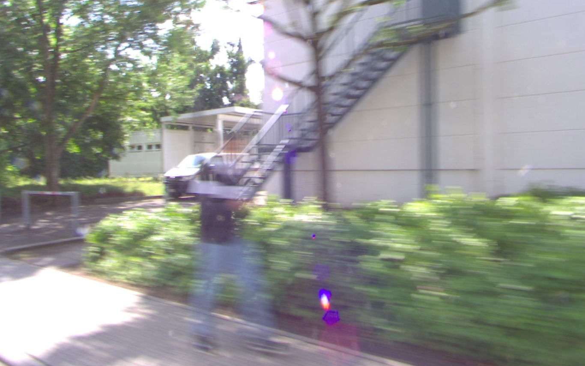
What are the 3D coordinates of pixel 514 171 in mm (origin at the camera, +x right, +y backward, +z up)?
(4835, -9083, 240)

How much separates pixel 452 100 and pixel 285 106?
4.02m

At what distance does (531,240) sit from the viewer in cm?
378

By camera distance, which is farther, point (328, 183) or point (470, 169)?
point (470, 169)

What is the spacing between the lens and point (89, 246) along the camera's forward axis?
779cm

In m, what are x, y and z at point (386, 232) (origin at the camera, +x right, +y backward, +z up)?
(0.93, -4.17, -0.47)

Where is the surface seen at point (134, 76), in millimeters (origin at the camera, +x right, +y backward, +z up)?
(-6231, -16547, 4057)

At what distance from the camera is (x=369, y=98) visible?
10.8 m

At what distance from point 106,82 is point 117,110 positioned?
7.52ft

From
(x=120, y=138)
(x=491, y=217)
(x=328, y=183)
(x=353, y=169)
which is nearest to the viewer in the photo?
(x=491, y=217)

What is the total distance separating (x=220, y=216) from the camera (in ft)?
10.6

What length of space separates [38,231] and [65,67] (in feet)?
25.4

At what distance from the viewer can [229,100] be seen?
5504cm

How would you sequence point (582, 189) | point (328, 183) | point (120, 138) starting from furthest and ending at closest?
point (120, 138) > point (582, 189) > point (328, 183)

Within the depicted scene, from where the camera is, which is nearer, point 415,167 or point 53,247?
point 53,247

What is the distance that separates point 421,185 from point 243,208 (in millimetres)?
7879

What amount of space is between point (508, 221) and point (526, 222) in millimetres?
509

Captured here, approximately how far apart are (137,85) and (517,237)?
661 inches

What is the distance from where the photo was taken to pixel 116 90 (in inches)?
621

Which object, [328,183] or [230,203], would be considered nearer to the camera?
[230,203]

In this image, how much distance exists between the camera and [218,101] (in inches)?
2122

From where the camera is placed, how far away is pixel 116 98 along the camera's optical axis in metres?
16.1

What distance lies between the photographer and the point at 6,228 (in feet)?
34.3
